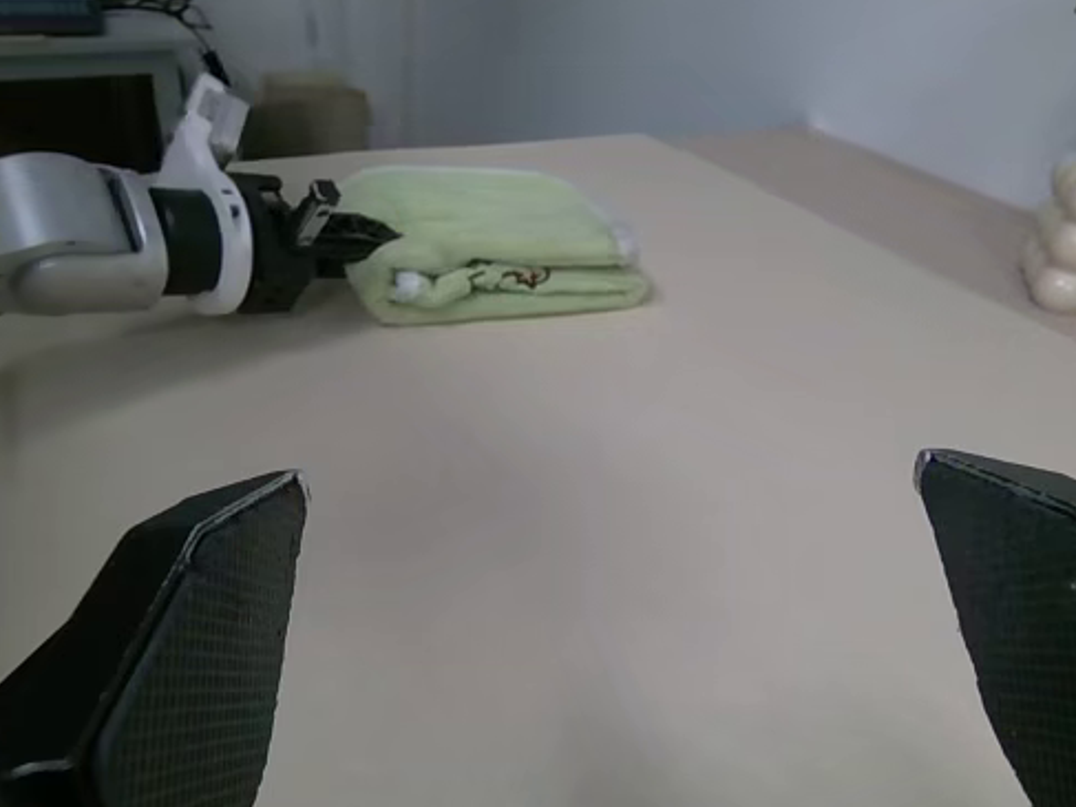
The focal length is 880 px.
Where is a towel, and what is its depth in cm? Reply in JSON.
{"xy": [500, 244], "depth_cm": 45.8}
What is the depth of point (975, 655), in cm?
8.9
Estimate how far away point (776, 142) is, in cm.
84.0
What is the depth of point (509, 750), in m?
0.24
